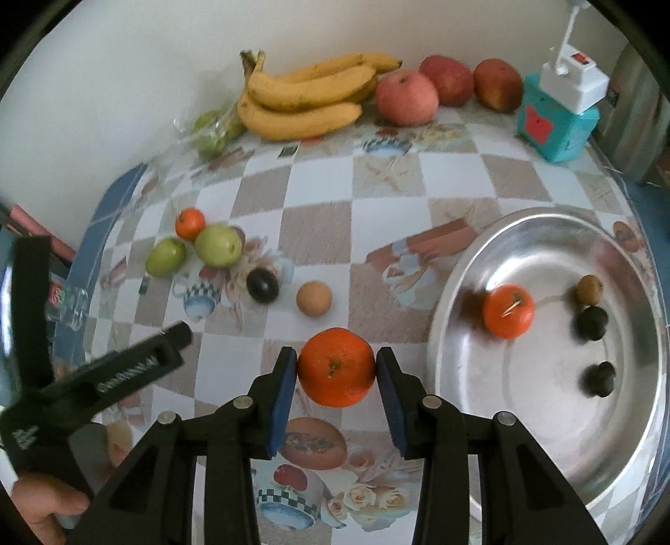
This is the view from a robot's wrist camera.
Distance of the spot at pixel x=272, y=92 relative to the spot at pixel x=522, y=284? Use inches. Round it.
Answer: 13 in
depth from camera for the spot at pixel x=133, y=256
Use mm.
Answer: 293 mm
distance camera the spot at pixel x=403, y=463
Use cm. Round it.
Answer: 14 cm
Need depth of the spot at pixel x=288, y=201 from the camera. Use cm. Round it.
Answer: 24 cm
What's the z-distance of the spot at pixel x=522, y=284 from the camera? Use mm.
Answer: 158 mm
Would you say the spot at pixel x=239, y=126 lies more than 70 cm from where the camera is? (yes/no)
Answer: no
